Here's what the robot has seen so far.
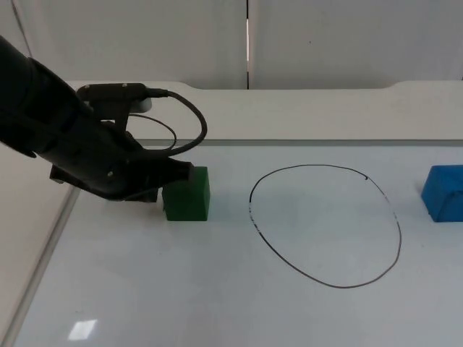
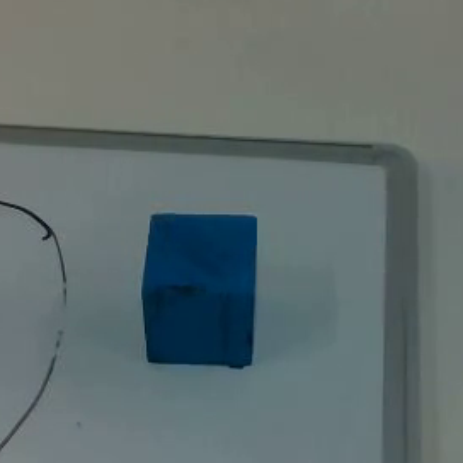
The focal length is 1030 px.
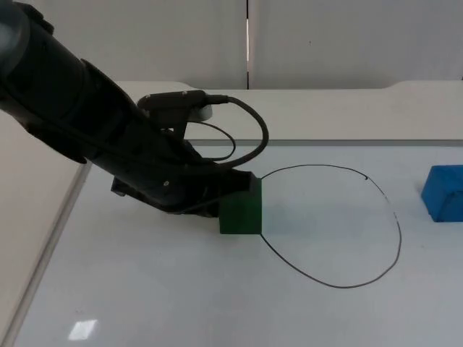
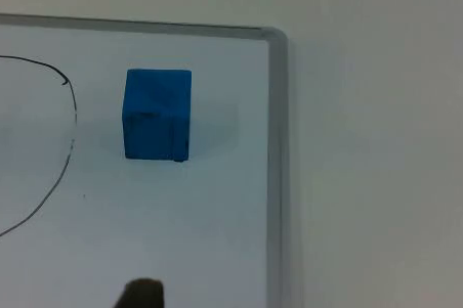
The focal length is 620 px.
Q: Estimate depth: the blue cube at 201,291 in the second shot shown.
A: about 44.8 cm
